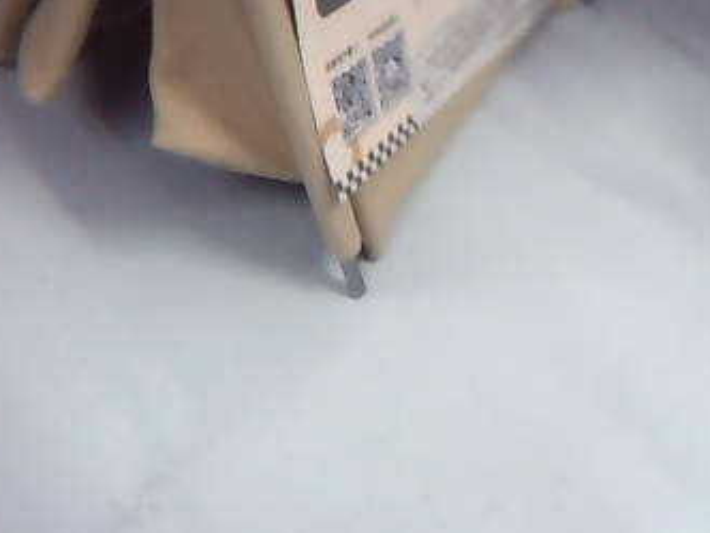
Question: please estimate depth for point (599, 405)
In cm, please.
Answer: 28.2

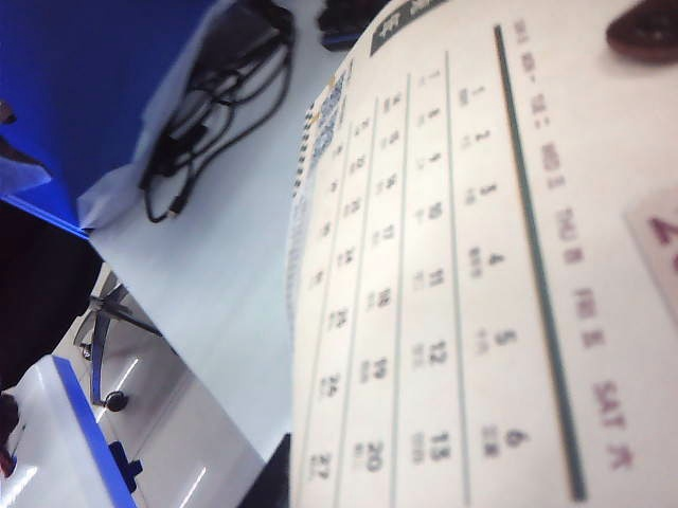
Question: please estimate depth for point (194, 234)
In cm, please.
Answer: 46.5

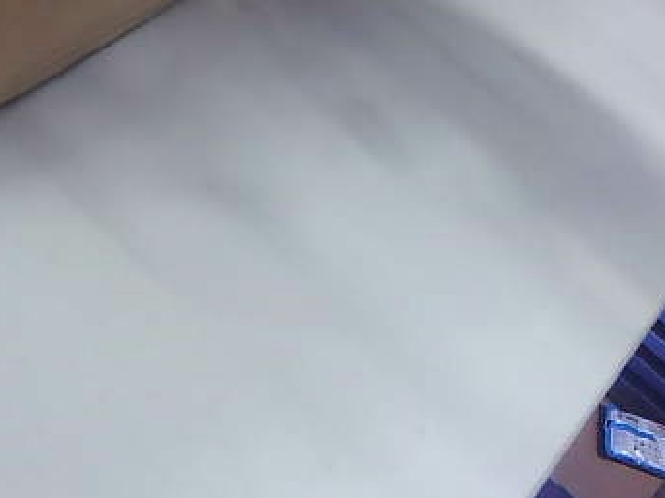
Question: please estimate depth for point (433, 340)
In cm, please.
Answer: 29.8

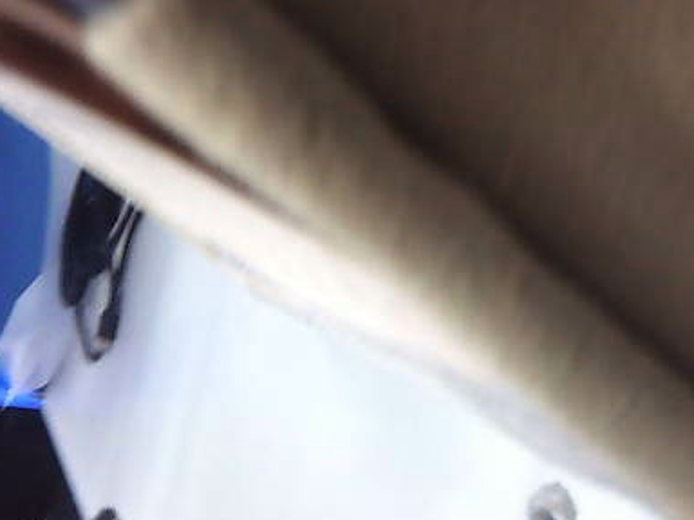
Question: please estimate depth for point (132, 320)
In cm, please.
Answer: 47.5

